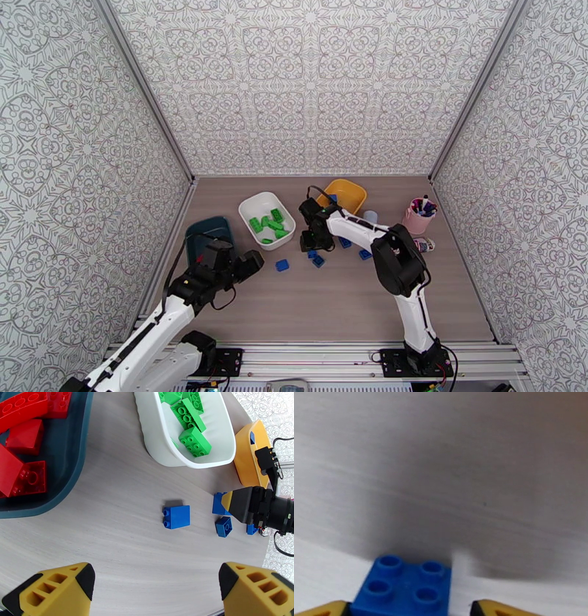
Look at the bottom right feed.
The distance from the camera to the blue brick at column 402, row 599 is 0.085 meters.
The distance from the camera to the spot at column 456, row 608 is 0.115 meters.
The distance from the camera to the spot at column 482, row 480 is 0.093 meters.
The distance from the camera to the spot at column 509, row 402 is 0.083 meters.
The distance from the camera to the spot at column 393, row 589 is 0.087 meters.
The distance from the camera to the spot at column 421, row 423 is 0.087 meters.
